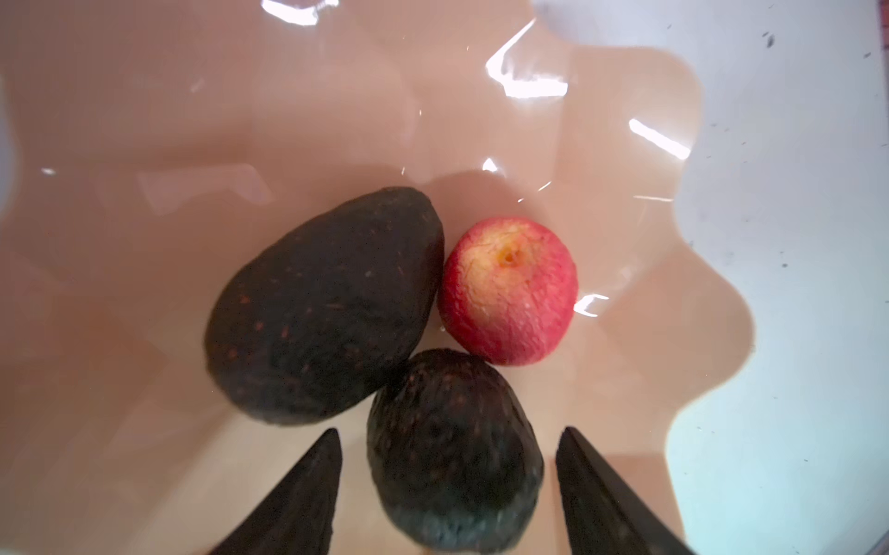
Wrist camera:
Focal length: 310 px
Which way would a fan aimed from the apple at the dark avocado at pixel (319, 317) push the air, right or left as seen by the camera?
=> Left.
In a left-right mirrored copy of the photo, which side of the dark avocado is the apple on, right or left?
=> Left.
